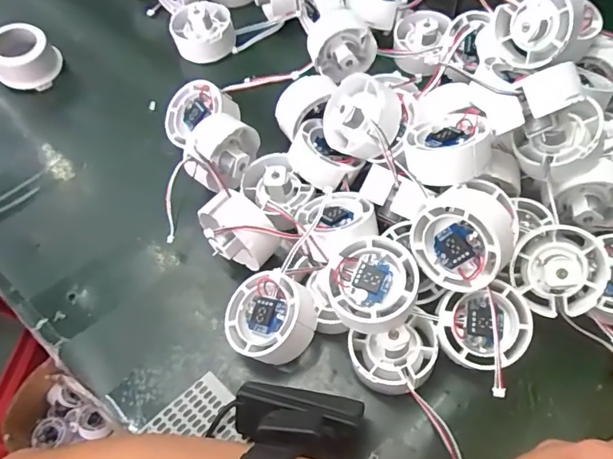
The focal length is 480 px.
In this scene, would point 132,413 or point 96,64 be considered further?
point 96,64

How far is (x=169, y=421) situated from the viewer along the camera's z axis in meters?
0.297

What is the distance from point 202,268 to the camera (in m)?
0.356

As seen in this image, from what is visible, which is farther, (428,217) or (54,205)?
(54,205)

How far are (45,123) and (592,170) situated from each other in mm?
443

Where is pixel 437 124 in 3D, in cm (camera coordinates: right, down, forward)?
(8.9, -7.0, 32.2)

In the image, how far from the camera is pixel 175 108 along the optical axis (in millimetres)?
396

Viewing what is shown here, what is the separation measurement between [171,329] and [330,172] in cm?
15.5

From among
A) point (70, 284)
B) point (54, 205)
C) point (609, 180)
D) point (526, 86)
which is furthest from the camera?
point (54, 205)

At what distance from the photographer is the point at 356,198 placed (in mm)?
340

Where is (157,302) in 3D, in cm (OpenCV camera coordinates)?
(-10.3, 5.2, 34.6)

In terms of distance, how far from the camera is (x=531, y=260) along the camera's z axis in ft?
0.925

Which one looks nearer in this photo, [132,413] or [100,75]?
[132,413]

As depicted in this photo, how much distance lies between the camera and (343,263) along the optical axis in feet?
0.942

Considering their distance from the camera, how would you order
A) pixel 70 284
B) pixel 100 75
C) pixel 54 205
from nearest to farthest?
pixel 70 284 → pixel 54 205 → pixel 100 75

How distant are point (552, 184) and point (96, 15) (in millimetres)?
455

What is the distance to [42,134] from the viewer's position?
1.461ft

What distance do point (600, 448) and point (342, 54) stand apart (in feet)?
1.095

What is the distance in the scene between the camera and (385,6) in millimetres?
435

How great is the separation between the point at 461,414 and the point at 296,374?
0.106 metres

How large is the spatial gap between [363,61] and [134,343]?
295 millimetres

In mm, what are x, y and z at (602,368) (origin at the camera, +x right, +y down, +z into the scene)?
(187, 88, 286)

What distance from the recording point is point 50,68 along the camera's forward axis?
458 mm
